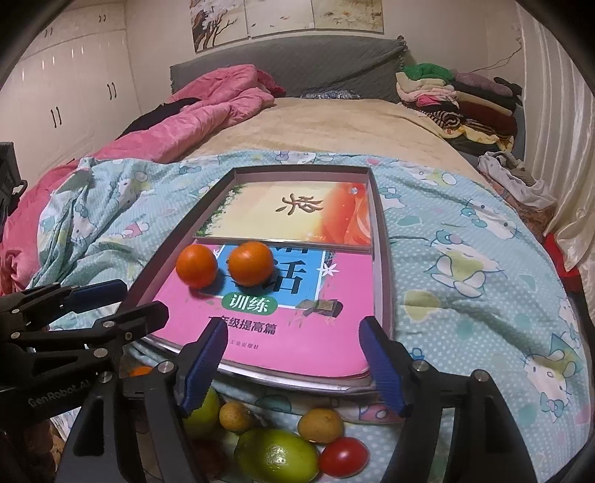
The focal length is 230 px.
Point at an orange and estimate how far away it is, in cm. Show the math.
Position in the image: (251, 263)
Edge pixels: (228, 270), (272, 257)
Span in the image = √((272 − 228)² + (270 − 257)²) = 46 px
True span ≈ 4.1 cm
Distance from the camera = focal length × true span / span in the image = 230 × 4.1 / 46 = 20.5 cm
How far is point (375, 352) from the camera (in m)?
0.090
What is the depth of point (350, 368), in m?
0.140
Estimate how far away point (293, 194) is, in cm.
30.0
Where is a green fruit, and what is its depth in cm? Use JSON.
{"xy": [269, 455], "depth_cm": 9.6}
